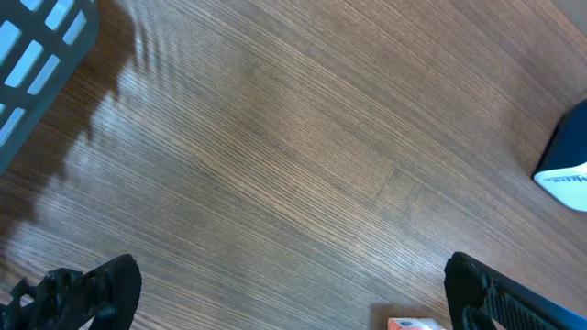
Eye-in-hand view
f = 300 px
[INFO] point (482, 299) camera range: 7.4 cm
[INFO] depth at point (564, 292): 35.3 cm
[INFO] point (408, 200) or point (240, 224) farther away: Point (408, 200)
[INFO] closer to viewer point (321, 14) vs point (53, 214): Point (53, 214)
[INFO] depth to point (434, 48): 30.9 cm
